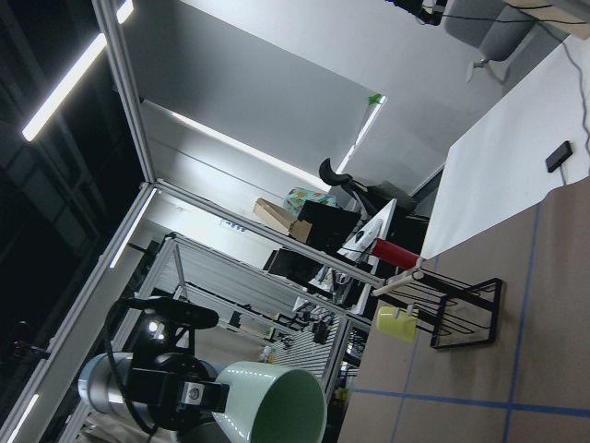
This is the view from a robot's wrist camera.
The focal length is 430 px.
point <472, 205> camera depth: 54 in
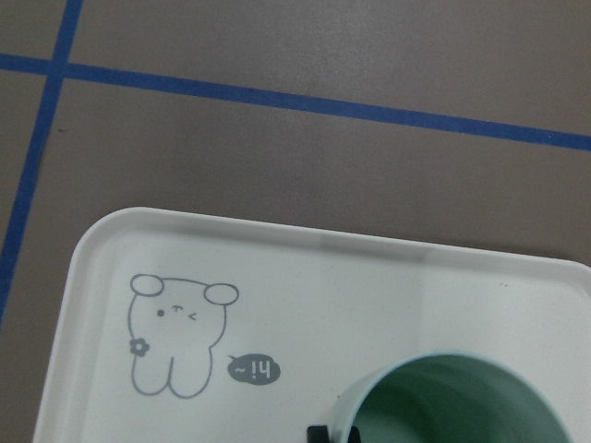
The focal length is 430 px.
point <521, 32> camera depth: 11 in
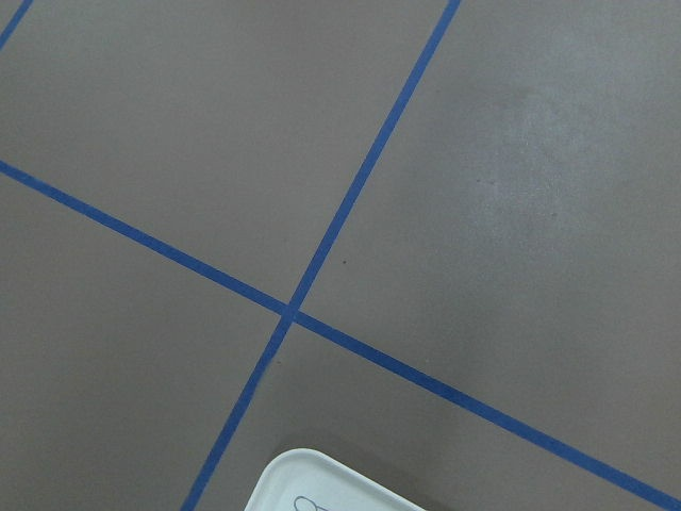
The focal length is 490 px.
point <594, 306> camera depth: 15 in
